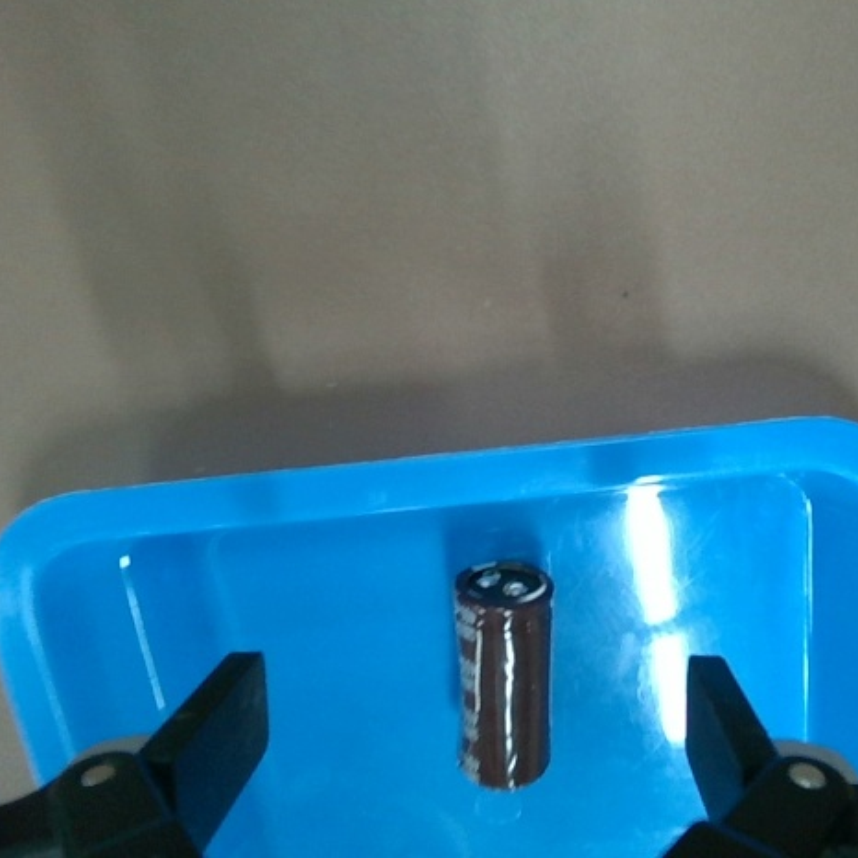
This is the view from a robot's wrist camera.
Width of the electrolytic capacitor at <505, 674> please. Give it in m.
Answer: In reality, the electrolytic capacitor at <505, 674> is 0.025 meters wide.
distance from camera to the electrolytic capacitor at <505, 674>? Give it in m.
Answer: The photo places the electrolytic capacitor at <505, 674> at a depth of 0.201 meters.
